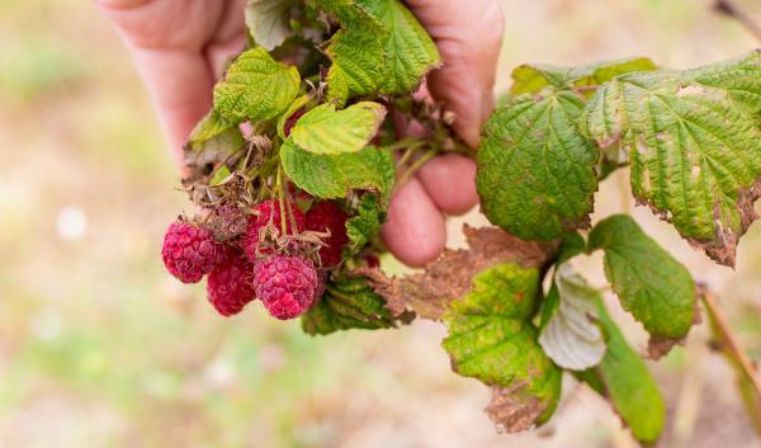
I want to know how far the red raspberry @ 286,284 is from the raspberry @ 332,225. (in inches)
1.5
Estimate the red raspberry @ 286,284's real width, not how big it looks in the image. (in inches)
0.7
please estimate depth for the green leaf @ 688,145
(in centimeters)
32.6
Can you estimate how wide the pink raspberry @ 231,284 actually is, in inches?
0.7
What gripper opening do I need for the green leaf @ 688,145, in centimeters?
5.5
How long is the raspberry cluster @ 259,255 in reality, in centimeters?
4.9
